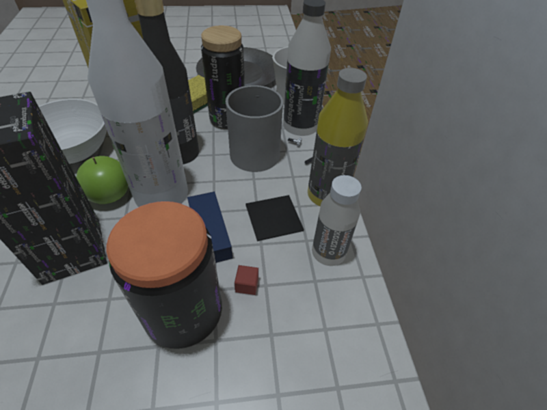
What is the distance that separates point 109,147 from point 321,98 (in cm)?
34.9

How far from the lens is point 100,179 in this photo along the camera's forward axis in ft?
1.515

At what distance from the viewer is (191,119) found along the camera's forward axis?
0.522m

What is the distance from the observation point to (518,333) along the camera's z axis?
68.1cm

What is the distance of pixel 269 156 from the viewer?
1.774 feet

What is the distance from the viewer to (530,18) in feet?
1.995

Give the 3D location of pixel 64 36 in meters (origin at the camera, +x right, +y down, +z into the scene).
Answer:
(-0.476, -0.384, 0.824)

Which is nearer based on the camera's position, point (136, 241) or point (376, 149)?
point (136, 241)

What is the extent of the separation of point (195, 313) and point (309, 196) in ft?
0.830

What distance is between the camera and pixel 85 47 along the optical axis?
50.3 cm

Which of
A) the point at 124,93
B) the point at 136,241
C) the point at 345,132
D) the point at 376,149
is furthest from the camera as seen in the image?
the point at 376,149

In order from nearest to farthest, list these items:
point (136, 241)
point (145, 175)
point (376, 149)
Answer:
point (136, 241), point (145, 175), point (376, 149)

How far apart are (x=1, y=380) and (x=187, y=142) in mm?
349

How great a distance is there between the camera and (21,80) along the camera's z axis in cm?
70.0

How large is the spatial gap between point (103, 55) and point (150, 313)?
243 millimetres

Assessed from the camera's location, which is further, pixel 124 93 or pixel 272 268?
pixel 272 268

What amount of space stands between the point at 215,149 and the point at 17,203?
0.306 m

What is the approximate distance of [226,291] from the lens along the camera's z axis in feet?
1.388

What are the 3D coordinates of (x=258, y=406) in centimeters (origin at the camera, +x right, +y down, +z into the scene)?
(-1.4, 19.3, 34.6)

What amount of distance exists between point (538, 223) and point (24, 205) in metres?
0.742

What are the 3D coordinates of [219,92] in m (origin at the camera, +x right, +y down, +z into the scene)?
(-0.085, -0.176, 0.565)

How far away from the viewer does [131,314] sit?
0.401 metres
